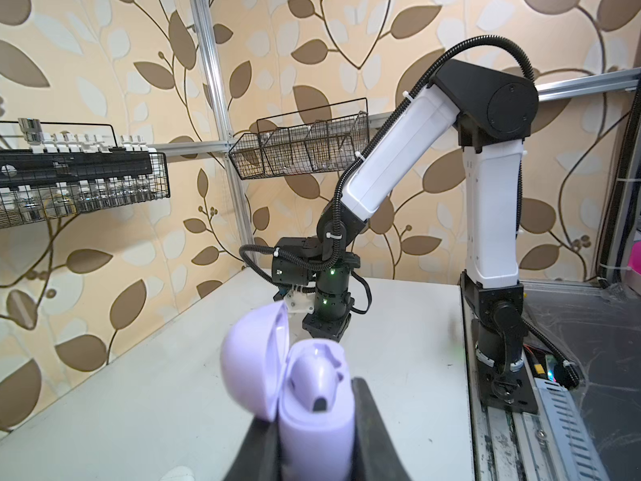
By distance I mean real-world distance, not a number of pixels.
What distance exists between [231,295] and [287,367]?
0.791m

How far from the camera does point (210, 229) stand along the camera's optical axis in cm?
88.8

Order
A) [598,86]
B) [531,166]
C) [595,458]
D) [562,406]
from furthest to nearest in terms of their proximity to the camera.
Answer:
[531,166] > [598,86] > [562,406] > [595,458]

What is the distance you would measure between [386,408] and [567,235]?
583mm

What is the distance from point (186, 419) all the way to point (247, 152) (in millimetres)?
699

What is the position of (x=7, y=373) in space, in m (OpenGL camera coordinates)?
(-0.559, -0.221, -0.474)

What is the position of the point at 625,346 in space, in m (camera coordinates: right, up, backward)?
(0.512, -0.167, -0.457)

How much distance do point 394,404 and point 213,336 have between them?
1.404ft

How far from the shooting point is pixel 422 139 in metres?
0.356

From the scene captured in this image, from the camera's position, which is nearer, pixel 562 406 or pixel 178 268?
pixel 562 406

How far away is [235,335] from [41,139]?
0.523 metres

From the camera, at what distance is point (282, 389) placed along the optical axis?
2.78 inches

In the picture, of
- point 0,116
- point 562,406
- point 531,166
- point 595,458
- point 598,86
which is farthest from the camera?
point 531,166

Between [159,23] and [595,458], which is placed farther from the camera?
[159,23]

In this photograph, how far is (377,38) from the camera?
0.665m

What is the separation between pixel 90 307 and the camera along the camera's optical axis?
1.921 feet

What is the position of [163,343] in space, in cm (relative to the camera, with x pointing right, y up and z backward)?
(-37.5, -22.9, -63.9)

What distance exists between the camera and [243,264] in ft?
3.366

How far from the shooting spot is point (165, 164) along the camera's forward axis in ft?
1.833

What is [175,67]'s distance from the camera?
2.498ft

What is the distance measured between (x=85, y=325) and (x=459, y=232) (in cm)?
91.5

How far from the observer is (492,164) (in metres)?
0.349

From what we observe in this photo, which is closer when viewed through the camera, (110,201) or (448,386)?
(448,386)
